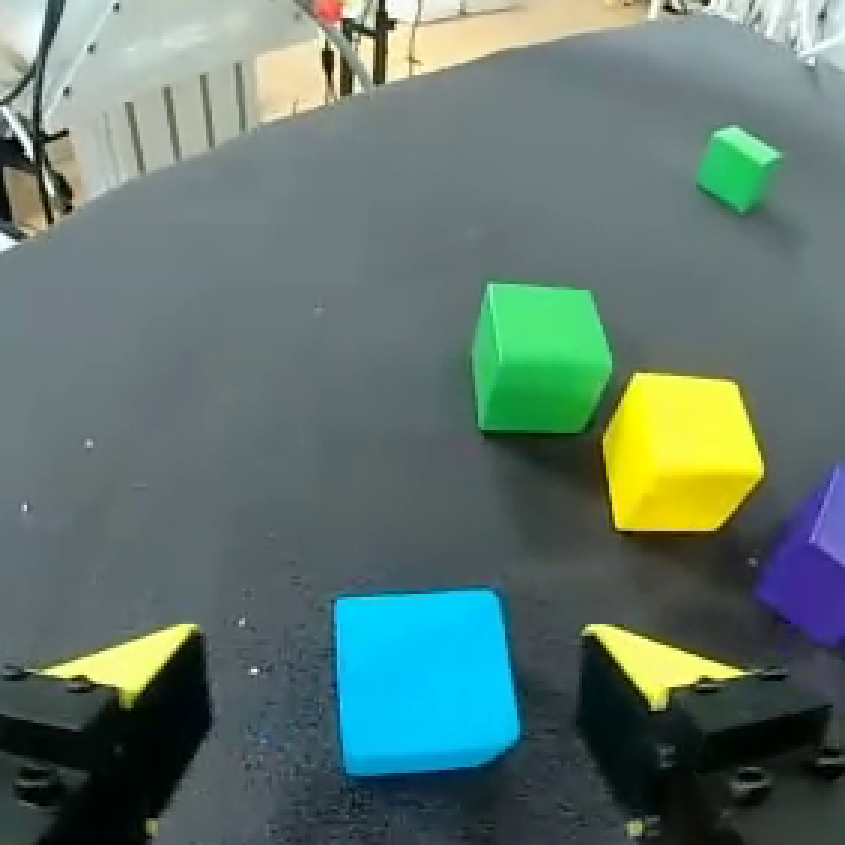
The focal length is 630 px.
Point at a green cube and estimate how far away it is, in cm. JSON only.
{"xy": [544, 350], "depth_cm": 15.3}
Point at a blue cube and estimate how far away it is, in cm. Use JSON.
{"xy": [422, 679], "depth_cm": 9.9}
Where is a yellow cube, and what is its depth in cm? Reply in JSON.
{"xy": [682, 449], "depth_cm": 13.5}
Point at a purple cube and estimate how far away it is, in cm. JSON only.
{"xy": [837, 556], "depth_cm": 11.9}
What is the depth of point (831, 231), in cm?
26.8
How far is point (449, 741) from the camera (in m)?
0.093
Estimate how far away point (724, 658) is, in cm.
13.3
